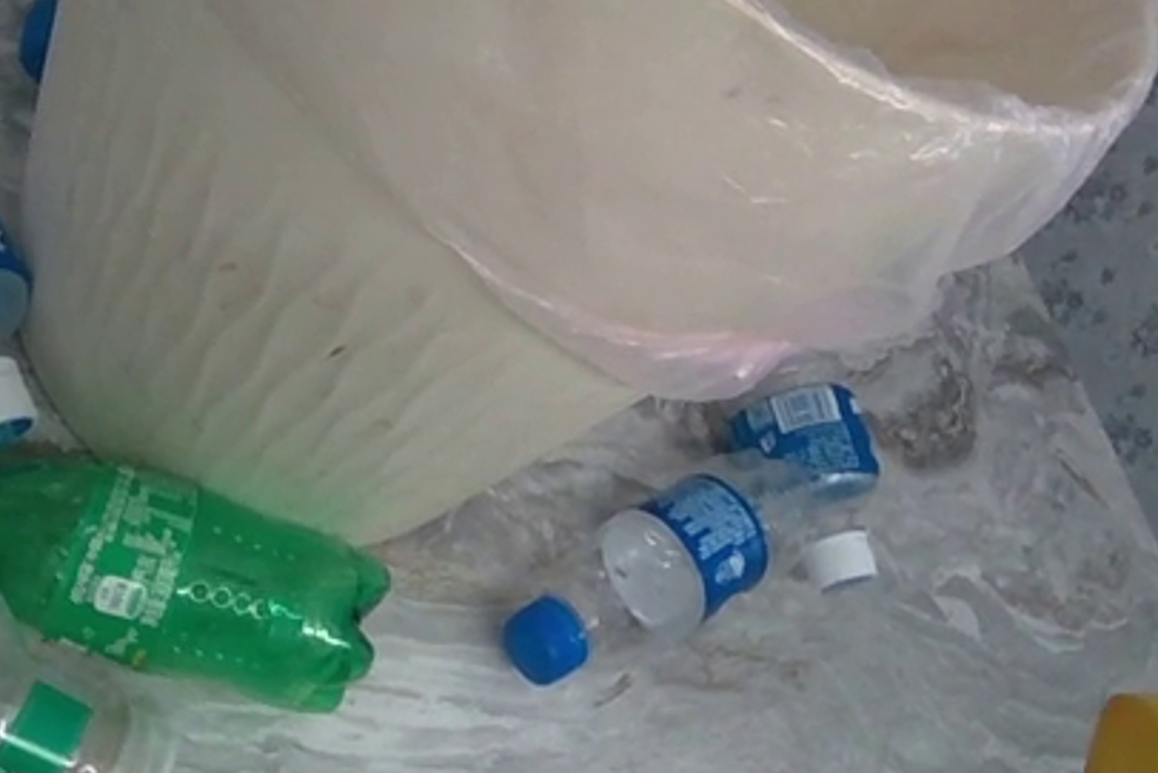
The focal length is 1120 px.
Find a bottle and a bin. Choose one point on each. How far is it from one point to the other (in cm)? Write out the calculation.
Bottle: at (126, 563), depth ≈ 32.7 cm
Bin: at (563, 41), depth ≈ 18.4 cm
Difference in the image plane ≈ 16.6 cm
Depth difference = 32.7 - 18.4 = 14.3 cm
Total distance = sqrt(difference in the image plane^2 + depth difference^2) = sqrt(16.6^2 + 14.3^2) = 21.9 cm
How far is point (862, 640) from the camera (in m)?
0.550
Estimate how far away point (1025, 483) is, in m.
0.684
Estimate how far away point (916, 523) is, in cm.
61.3
